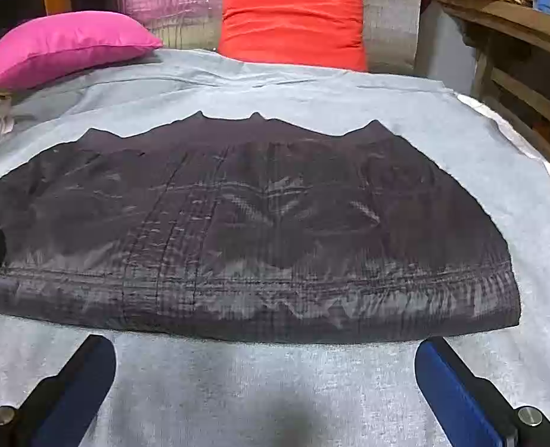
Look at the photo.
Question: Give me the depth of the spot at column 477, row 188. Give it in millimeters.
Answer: 425 mm

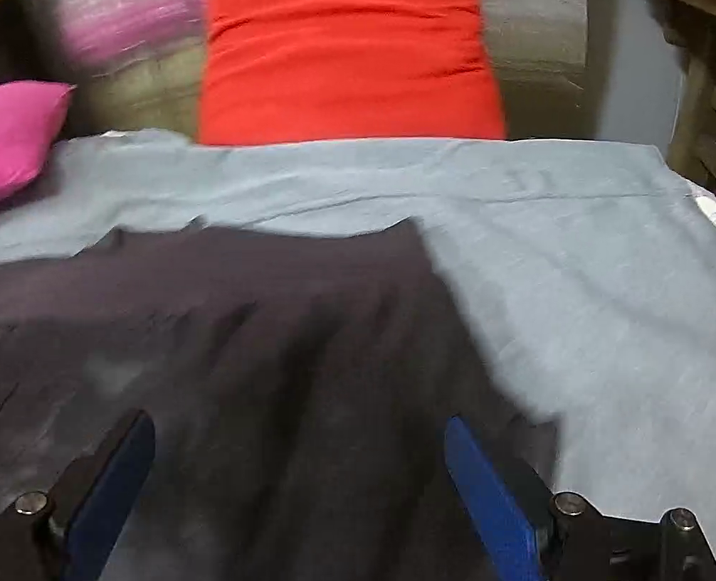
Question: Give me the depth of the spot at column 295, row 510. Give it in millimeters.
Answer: 156 mm

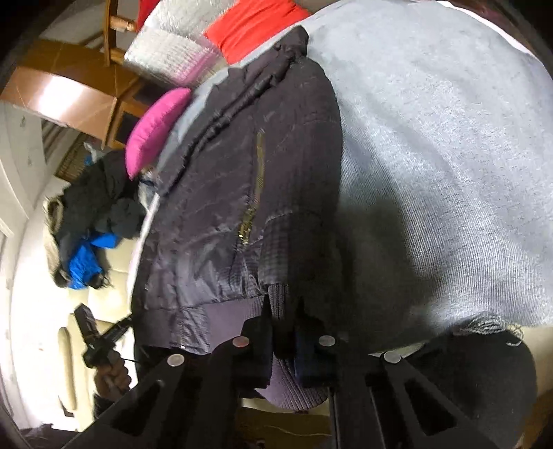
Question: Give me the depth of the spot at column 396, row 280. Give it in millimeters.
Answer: 102 mm

